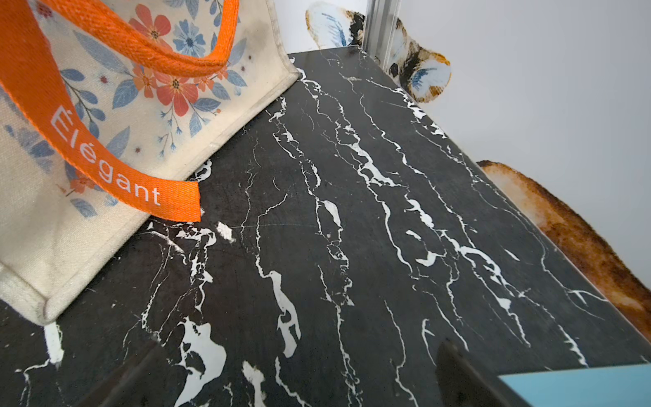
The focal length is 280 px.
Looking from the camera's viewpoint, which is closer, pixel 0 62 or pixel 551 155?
pixel 0 62

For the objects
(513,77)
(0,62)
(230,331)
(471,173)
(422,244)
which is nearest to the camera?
(0,62)

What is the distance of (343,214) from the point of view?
0.233m

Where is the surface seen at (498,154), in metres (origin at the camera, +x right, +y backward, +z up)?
(0.195, -0.332, 0.052)

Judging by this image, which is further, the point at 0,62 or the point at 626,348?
the point at 626,348

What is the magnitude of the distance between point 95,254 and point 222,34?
0.178 metres

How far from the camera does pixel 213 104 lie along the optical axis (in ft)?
0.882

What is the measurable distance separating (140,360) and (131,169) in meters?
0.153

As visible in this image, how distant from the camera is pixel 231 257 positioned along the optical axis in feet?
0.653

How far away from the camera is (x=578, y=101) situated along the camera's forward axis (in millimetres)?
253

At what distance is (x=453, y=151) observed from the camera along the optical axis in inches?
11.73

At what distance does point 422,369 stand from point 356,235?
9.0 centimetres

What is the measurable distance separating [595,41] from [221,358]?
1.149ft

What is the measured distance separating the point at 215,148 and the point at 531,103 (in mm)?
313

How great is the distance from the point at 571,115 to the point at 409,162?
138 millimetres

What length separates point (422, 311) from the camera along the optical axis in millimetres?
189

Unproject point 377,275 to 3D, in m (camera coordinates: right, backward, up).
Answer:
(0.036, -0.202, -0.048)

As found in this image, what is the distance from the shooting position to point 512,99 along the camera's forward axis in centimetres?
30.6

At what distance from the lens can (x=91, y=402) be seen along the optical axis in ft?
0.205

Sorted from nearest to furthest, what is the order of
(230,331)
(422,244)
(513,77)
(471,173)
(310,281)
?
(230,331) → (310,281) → (422,244) → (471,173) → (513,77)

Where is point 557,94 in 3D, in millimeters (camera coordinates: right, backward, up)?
(208, -266, 92)

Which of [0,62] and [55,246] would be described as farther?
[55,246]

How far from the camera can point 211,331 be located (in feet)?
0.551
